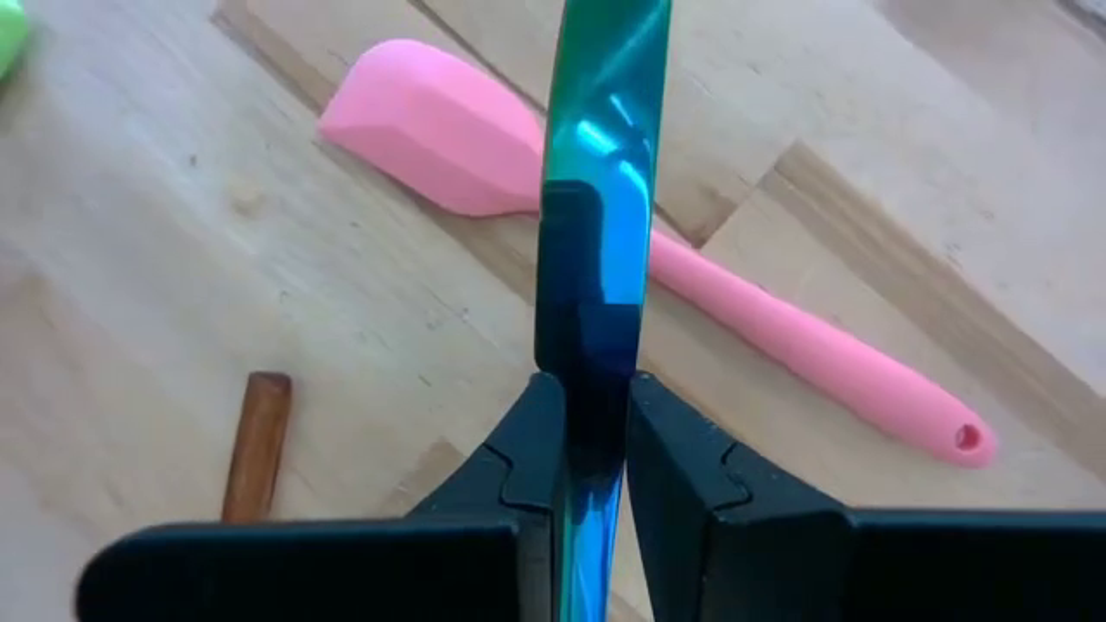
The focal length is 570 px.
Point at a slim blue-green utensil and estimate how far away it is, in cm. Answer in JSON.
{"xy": [612, 49], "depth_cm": 9.6}
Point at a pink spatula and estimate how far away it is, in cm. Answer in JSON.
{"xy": [420, 113], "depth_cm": 16.0}
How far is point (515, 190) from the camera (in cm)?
15.8
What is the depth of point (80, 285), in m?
0.164
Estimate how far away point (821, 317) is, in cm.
15.8
